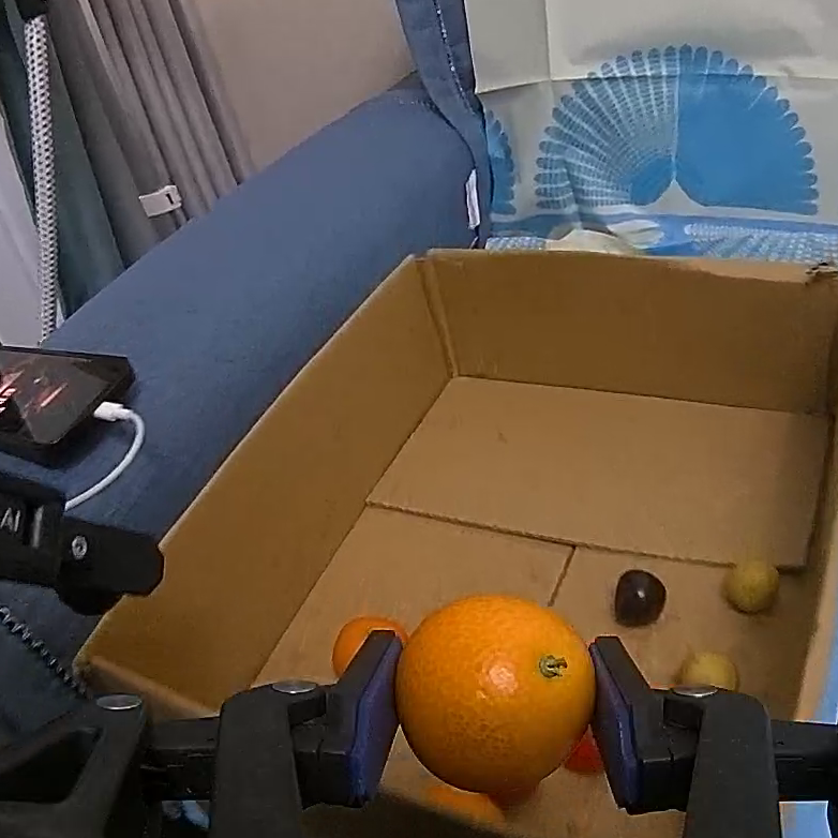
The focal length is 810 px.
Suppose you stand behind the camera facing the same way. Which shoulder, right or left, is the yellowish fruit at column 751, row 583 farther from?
left
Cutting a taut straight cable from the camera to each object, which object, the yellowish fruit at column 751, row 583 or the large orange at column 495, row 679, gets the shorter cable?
the large orange
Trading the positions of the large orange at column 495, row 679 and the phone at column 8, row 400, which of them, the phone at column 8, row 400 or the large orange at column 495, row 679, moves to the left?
the large orange
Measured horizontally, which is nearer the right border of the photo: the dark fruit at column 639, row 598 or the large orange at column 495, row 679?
the dark fruit
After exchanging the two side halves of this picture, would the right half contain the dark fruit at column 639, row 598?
no
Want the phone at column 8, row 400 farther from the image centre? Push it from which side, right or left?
right
